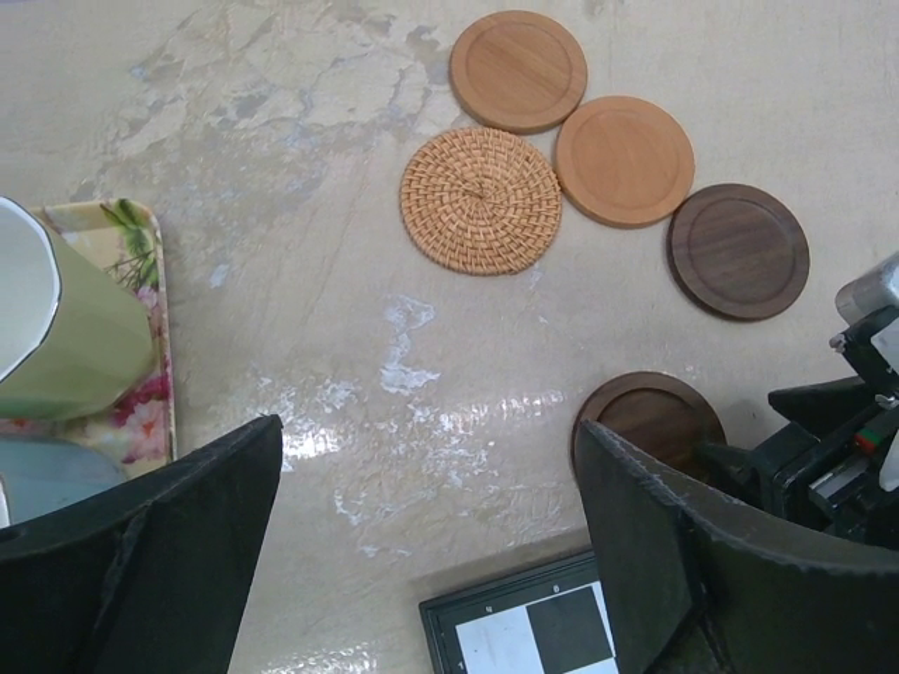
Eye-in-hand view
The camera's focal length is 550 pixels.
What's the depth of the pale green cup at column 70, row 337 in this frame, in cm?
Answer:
about 20.9 centimetres
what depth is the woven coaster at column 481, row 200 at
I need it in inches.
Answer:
about 13.2 inches
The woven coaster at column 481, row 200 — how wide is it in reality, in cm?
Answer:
about 9.8 centimetres
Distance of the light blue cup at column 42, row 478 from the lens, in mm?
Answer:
about 208 millimetres
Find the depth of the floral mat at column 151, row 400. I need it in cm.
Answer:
about 29.9 centimetres
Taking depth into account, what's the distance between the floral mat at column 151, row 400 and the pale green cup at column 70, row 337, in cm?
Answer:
about 9.8 centimetres
